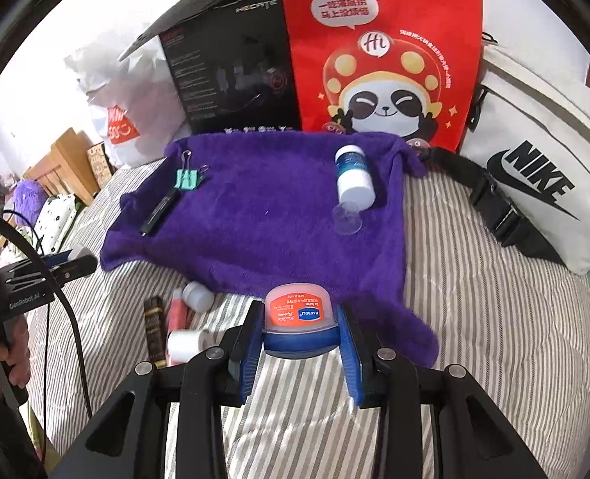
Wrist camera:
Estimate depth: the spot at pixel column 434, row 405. 0.059 metres
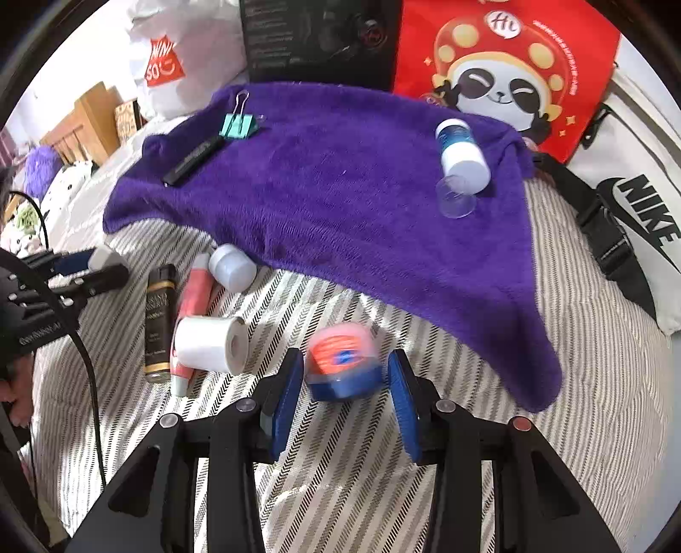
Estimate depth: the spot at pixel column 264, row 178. 0.191 metres
